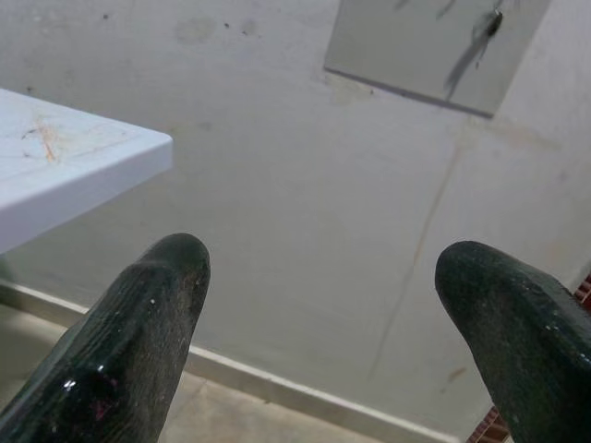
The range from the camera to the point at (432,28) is 22.7 inches.
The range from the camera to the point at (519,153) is 24.7 inches.
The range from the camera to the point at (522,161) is 24.9 inches.
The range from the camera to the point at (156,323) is 2.6 inches.
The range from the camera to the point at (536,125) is 23.8 inches.
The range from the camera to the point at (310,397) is 37.5 inches.
